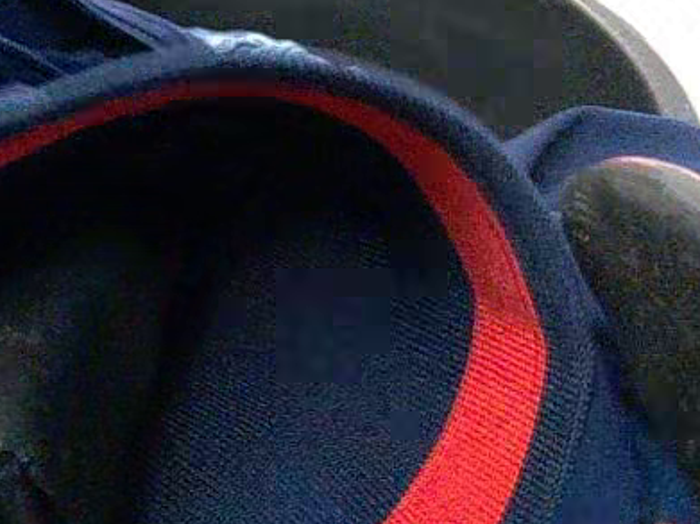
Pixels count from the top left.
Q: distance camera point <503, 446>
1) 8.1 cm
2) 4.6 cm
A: 1
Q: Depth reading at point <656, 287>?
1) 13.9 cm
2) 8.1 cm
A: 2
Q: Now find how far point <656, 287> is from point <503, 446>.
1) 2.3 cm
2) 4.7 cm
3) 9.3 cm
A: 1
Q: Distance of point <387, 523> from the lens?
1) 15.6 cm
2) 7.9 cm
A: 2
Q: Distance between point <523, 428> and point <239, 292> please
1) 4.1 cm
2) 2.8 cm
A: 1
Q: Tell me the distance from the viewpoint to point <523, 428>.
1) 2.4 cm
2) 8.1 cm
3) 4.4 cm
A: 2
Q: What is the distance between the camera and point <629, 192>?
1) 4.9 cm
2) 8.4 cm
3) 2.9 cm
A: 2
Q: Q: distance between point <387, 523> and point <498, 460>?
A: 1.3 cm
